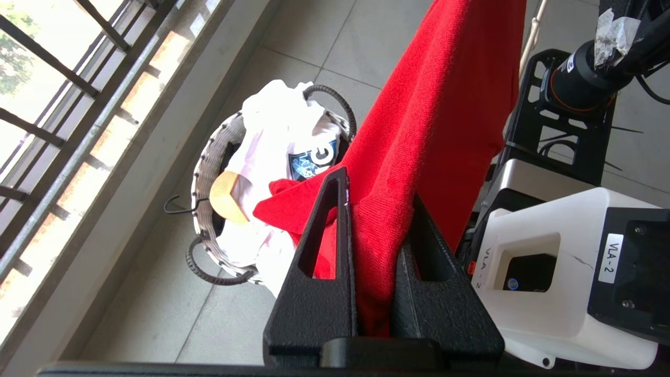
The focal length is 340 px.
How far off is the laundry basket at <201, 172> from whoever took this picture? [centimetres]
About 71.3 cm.
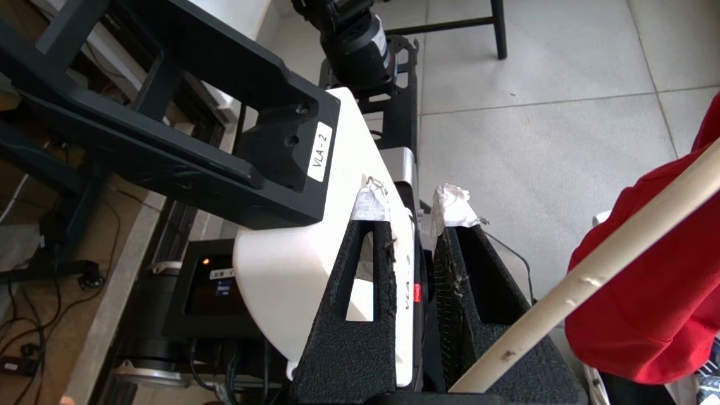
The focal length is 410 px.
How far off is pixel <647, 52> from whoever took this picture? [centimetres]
About 110.1 cm.
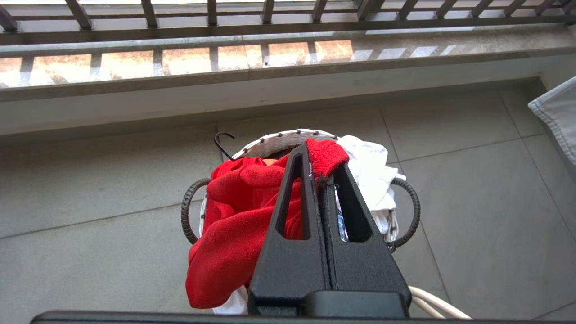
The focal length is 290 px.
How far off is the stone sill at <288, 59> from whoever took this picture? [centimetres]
About 76.5 cm.
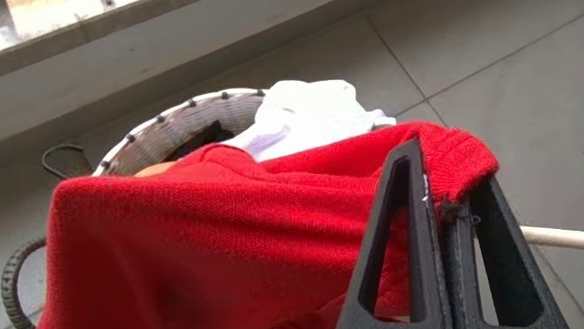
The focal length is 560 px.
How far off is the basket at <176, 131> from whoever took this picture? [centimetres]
About 71.1 cm.
